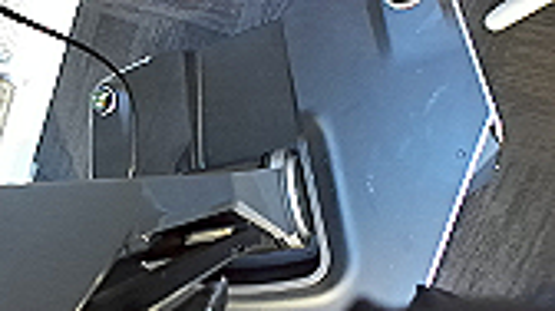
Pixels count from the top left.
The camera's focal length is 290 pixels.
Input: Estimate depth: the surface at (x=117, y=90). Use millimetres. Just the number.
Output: 540
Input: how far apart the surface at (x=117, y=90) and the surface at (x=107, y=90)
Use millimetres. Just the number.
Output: 22
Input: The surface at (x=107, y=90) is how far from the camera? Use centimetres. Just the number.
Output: 54.5
